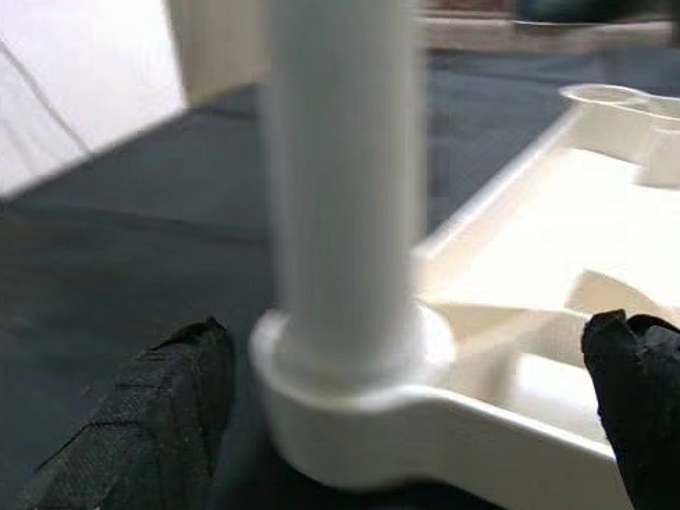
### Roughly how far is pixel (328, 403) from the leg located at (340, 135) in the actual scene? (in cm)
Roughly 7.0 centimetres

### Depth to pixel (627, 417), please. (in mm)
Roughly 84 millimetres

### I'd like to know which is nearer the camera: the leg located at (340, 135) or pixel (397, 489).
The leg located at (340, 135)

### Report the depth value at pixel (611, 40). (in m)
Roughly 0.844 metres

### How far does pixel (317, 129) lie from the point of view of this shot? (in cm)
Roughly 12.9 centimetres

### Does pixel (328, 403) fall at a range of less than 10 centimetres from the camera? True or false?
False

